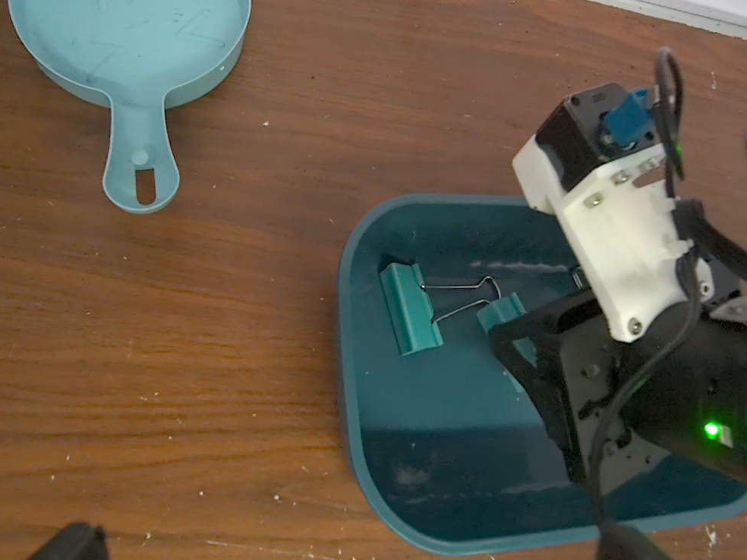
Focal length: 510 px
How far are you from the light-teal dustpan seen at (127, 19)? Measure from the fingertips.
About 33.8 cm.
